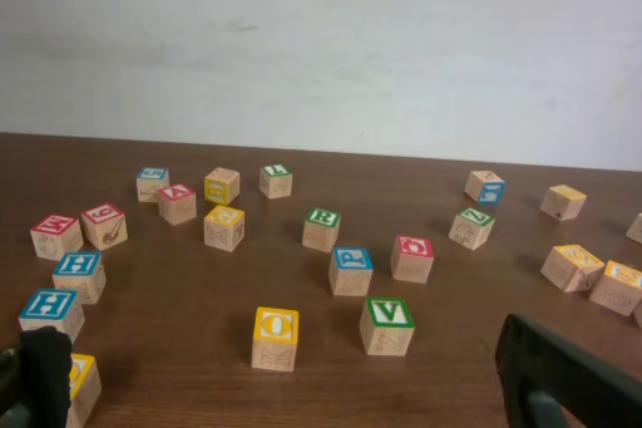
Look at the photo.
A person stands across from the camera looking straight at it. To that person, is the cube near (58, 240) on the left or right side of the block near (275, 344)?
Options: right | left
right

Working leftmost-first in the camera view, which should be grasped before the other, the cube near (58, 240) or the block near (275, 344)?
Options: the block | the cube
the cube

